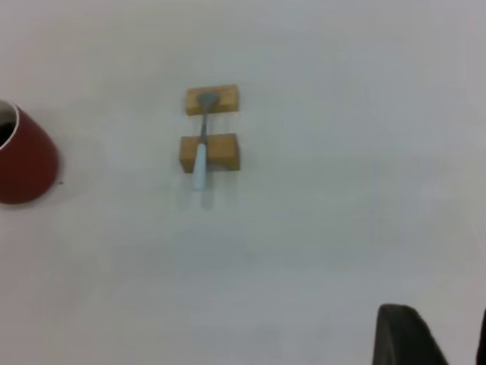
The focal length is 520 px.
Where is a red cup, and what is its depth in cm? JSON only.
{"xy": [13, 156], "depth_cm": 52.7}
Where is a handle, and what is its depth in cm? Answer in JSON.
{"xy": [200, 167], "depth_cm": 51.5}
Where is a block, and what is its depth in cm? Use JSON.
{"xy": [228, 103], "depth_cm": 58.8}
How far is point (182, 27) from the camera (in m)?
0.669
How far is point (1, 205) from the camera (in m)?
0.572
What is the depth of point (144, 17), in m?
0.686
